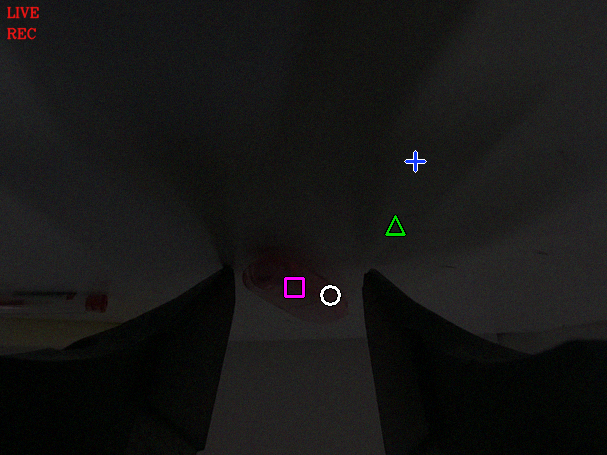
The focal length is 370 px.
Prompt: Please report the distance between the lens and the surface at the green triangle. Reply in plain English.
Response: Seen from the camera, the surface at the green triangle lies at a depth of 11.1cm.

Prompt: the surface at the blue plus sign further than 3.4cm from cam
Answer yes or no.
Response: yes

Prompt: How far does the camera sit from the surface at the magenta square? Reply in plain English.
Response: In this image, the depth of the surface at the magenta square is roughly 13.8cm.

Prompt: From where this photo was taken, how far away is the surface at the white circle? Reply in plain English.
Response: The range from the camera to the surface at the white circle is 16.6cm.

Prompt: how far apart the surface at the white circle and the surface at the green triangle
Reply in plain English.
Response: From the surface at the white circle to the surface at the green triangle it is 6.6cm.

